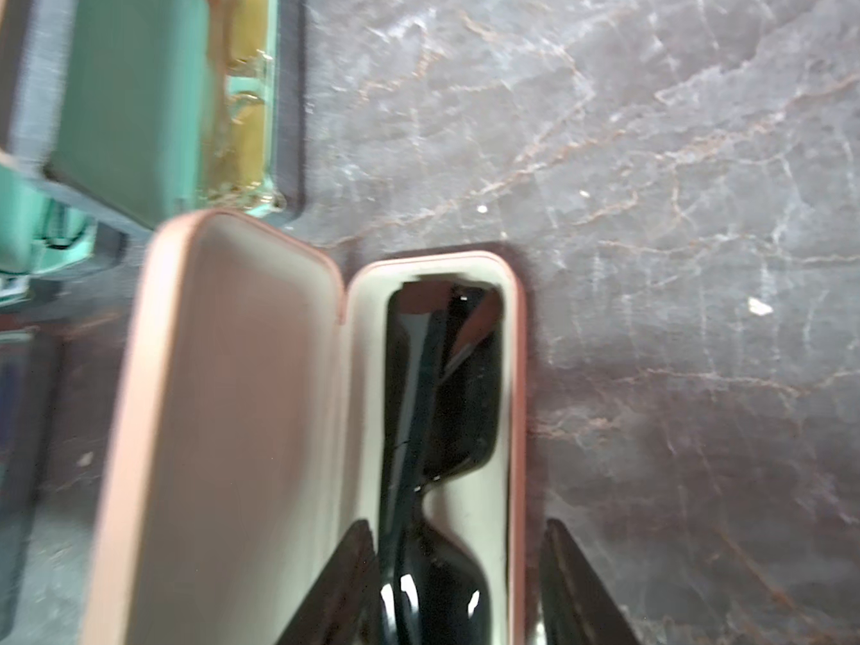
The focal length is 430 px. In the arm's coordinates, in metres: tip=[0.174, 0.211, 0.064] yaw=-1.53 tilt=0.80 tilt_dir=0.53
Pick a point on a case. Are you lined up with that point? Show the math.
Case: at (190, 613)
Going straight down, the gripper lands at: (522, 507)
Error right in the image ≈ -0.065 m
Error up in the image ≈ -0.018 m
Image right, in the arm's axes = (cos(yaw), sin(yaw)) = (cos(-1.53), sin(-1.53)) = (0.041, -0.999)
Image up, in the arm's axes = (-sin(yaw), cos(yaw)) = (0.999, 0.041)
Move = error right * image right + error up * image up = -0.065 * (0.041, -0.999) + (-0.018) * (0.999, 0.041) = (-0.021, 0.064) m
Target = tip + move = (0.174, 0.211) + (-0.021, 0.064) = (0.153, 0.275) m
Distance to move = sqrt((-0.021)^2 + 0.064^2) = 0.067 m
Lined up (within 0.02 m)? 0.067 >= 0.02, so no
